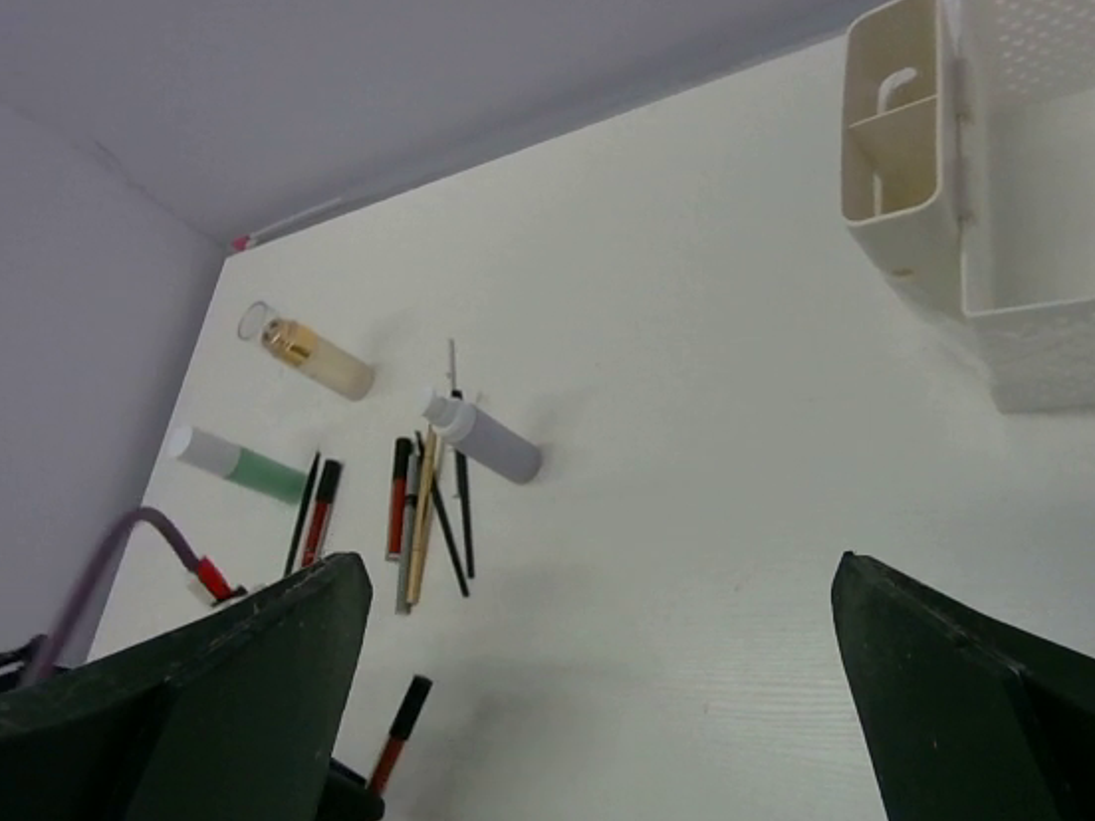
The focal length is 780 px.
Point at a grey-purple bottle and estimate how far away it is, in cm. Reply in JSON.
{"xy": [488, 437], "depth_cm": 51.8}
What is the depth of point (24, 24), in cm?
70.1
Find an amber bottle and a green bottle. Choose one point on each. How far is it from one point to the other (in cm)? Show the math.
Amber bottle: pixel (310, 351), depth ≈ 65.4 cm
Green bottle: pixel (246, 465), depth ≈ 64.7 cm
Difference across the image ≈ 10.7 cm
Depth difference = 65.4 − 64.7 = 0.7 cm
Distance = √(difference across the image² + depth difference²) = √(10.7² + 0.7²) = 10.7 cm
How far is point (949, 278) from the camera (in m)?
0.352
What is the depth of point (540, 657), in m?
0.497
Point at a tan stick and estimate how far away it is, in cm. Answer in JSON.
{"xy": [425, 516], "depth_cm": 59.6}
